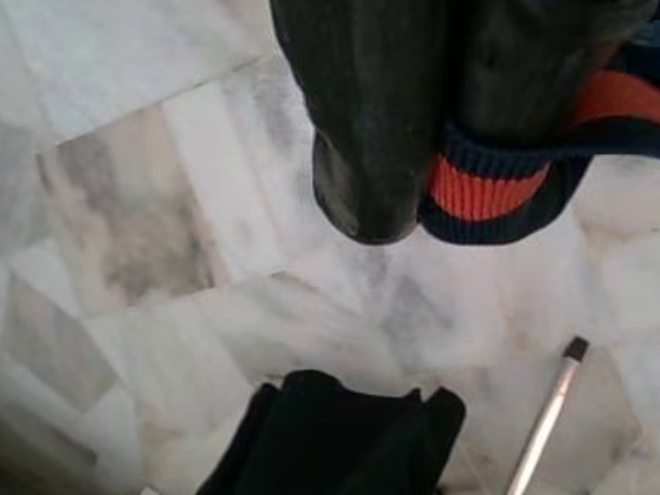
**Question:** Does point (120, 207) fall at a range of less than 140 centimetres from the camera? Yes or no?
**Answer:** Yes

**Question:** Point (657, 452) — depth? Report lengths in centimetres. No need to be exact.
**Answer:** Roughly 91 centimetres.

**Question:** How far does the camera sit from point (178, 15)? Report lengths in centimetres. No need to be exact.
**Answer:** Around 89 centimetres.

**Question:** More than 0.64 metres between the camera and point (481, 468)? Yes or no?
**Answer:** Yes

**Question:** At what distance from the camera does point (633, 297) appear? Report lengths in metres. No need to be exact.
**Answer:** Close to 0.81 metres.

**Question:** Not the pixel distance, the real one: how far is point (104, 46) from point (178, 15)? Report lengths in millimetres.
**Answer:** approx 133 millimetres

